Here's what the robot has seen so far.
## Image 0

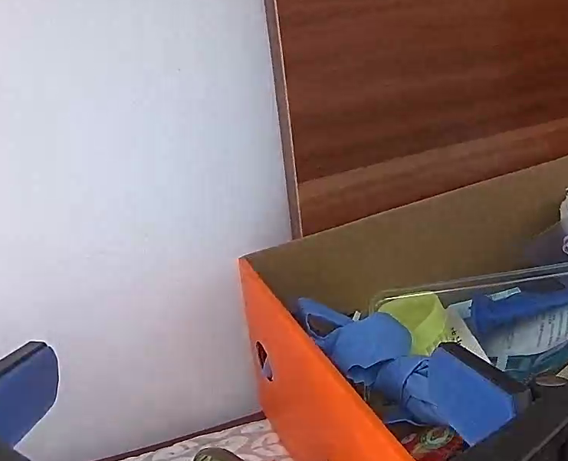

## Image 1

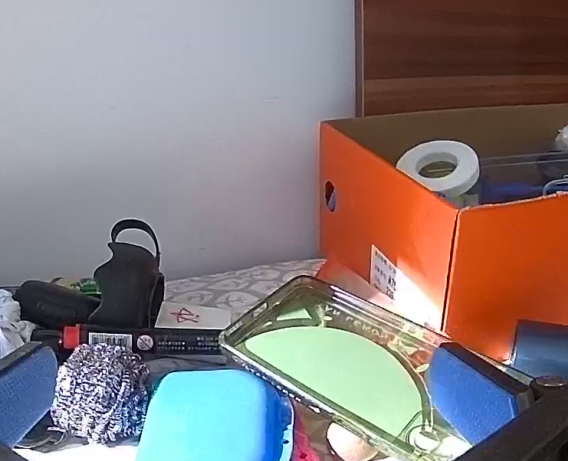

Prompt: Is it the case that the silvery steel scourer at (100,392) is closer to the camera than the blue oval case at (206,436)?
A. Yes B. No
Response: B

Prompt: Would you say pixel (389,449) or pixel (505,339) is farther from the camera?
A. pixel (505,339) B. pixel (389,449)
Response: A

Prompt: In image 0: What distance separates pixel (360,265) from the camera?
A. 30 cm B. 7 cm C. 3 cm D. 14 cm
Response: A

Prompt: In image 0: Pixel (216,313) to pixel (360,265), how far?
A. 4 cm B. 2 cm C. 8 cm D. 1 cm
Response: C

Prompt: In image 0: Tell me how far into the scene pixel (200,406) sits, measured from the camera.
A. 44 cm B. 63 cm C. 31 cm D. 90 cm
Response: C

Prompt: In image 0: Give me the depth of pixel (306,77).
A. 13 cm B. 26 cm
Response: B

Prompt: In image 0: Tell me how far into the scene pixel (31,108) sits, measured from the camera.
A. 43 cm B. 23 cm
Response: B

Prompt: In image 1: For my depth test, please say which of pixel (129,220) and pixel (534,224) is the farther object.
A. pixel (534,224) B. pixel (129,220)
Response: B

